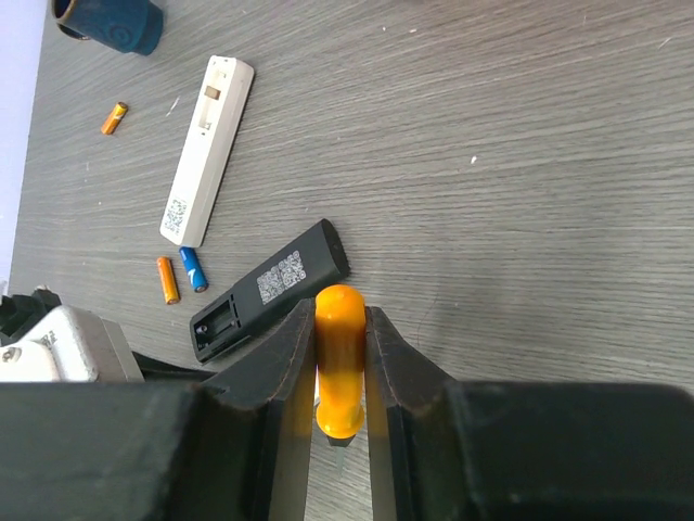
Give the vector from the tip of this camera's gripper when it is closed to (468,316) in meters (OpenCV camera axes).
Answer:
(0.061, 0.009, 0.057)

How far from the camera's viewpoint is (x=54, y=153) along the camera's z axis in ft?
1.902

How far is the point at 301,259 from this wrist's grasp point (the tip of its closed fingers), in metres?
0.112

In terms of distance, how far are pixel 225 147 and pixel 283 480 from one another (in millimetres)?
301

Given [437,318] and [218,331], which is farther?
[218,331]

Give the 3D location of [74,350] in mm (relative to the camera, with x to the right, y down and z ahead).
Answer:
(-89, 29, 137)

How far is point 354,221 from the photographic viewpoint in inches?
10.01

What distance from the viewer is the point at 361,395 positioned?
15.3 centimetres

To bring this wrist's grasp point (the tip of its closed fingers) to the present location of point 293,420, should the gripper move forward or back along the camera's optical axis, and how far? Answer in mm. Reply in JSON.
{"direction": "back", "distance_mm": 78}

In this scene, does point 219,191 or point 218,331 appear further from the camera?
point 219,191

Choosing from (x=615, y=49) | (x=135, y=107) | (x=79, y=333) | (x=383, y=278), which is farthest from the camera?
(x=135, y=107)

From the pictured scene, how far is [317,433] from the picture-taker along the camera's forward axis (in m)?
0.255

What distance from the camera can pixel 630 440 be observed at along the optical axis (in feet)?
0.101

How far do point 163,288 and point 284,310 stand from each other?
6.46 inches

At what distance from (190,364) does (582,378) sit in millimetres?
280

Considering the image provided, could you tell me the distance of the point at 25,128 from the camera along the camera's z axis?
0.673 m

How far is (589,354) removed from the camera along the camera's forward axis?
174 mm

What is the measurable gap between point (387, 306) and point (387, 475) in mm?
175

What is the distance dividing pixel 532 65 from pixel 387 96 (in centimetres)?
8.1

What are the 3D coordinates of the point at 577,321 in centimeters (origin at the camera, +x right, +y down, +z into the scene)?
(9.6, 2.6, 17.7)

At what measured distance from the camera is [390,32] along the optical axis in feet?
0.828

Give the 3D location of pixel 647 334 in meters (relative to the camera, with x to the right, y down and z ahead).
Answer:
(0.116, 0.029, 0.162)

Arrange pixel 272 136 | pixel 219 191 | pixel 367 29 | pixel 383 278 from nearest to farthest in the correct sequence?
pixel 383 278 < pixel 367 29 < pixel 272 136 < pixel 219 191

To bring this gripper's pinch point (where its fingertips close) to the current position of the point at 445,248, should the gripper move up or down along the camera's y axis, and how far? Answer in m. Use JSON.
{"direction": "up", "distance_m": 0.024}

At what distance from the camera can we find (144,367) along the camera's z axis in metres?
0.250

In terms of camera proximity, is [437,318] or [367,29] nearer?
[437,318]
